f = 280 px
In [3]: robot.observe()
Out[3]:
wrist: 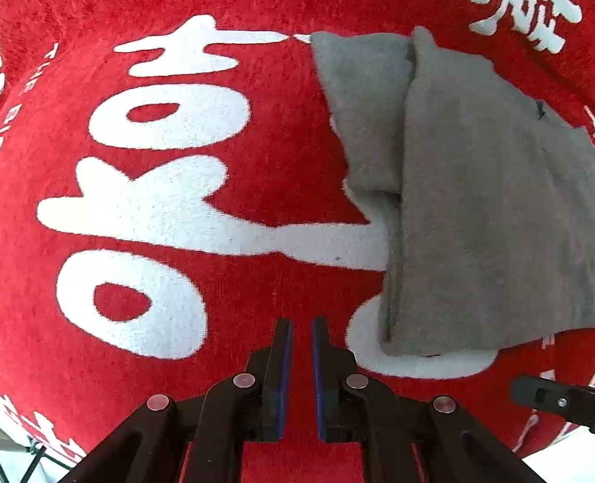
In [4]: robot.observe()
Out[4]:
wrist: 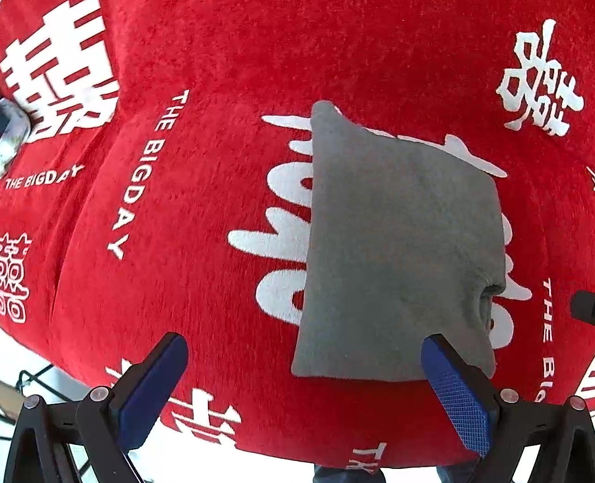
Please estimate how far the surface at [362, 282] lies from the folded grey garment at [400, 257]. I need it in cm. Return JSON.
{"estimate_cm": 4.6}
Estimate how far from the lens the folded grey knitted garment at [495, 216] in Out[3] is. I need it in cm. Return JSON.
{"estimate_cm": 17.2}
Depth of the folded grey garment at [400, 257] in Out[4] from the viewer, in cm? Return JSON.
{"estimate_cm": 25.4}
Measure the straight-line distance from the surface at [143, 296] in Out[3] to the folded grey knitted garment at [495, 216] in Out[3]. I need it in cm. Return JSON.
{"estimate_cm": 24.9}
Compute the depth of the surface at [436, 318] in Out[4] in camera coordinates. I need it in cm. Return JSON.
{"estimate_cm": 23.7}
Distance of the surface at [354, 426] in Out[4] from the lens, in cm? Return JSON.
{"estimate_cm": 26.4}
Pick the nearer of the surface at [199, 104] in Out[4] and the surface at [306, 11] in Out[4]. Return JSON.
{"estimate": "surface at [306, 11] in Out[4]"}
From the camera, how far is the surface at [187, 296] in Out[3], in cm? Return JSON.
{"estimate_cm": 15.3}
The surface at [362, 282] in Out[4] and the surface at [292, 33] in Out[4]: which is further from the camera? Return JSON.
{"estimate": "surface at [292, 33] in Out[4]"}
